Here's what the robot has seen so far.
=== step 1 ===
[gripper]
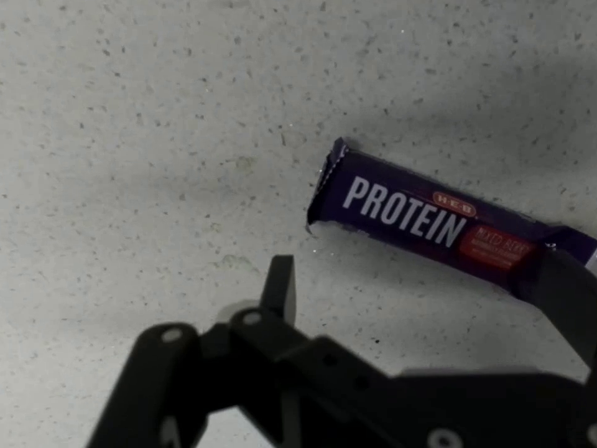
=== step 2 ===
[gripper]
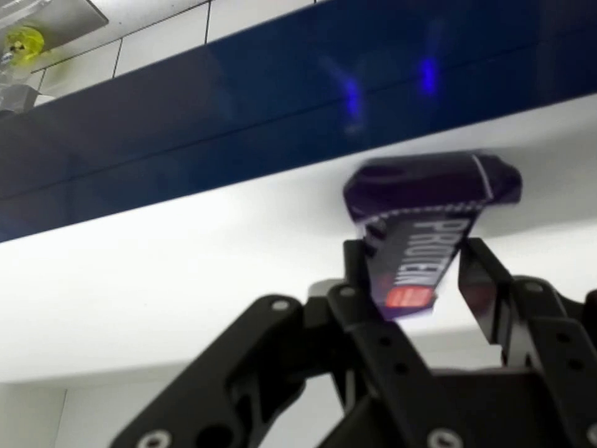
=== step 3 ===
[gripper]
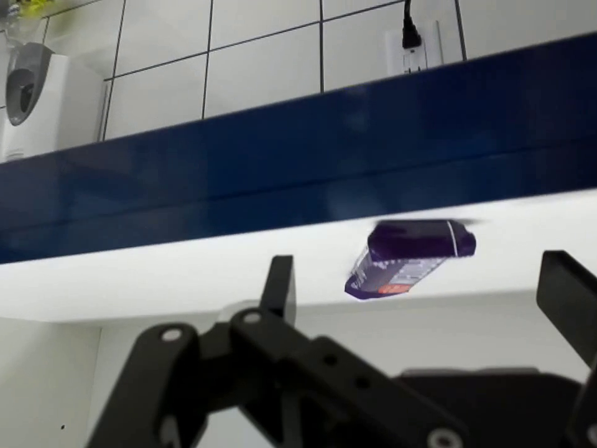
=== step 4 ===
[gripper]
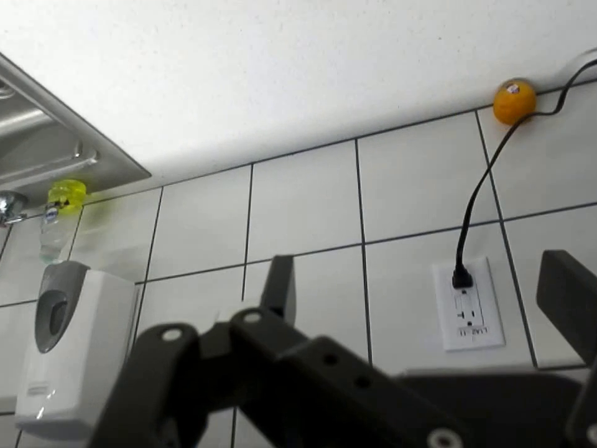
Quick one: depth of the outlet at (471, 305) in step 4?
579 mm
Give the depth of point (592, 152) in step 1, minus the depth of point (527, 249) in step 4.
-385 mm
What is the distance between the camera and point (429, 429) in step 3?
70 mm
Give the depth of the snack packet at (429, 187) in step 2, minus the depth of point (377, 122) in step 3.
-92 mm
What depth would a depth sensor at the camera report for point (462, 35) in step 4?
594 mm
